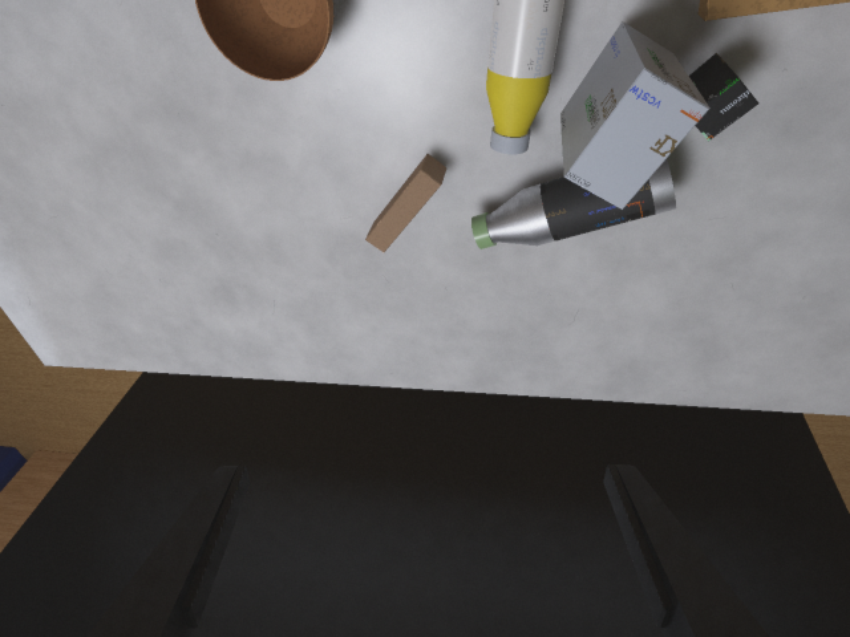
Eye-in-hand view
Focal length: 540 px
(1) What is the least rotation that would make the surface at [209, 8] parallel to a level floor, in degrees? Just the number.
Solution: 80
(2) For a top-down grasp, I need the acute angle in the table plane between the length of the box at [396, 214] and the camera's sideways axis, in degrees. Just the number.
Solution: 54
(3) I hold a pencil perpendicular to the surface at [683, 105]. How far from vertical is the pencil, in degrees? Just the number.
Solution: 0
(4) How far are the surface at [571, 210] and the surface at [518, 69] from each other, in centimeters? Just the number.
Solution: 11.4
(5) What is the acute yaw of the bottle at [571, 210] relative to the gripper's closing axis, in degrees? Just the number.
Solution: 24
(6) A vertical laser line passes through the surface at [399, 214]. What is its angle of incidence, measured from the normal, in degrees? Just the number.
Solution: 1
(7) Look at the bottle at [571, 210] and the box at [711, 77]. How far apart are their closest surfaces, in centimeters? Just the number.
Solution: 2.7
